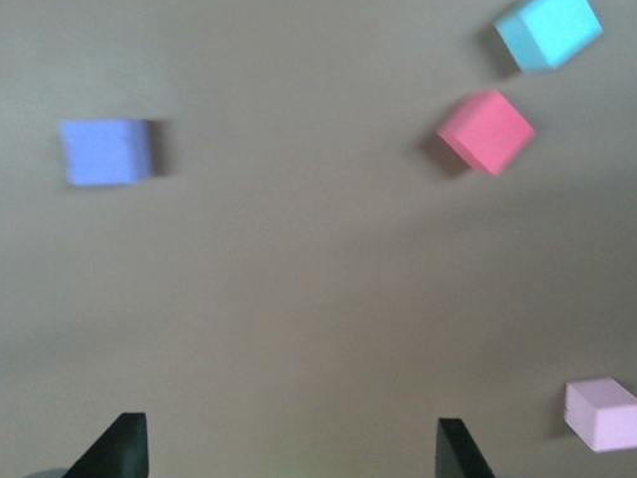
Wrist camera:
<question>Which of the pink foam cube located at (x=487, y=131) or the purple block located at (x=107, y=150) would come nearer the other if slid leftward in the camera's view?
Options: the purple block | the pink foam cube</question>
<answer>the pink foam cube</answer>
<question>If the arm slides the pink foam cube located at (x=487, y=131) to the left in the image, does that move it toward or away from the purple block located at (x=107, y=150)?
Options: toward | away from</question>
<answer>toward</answer>
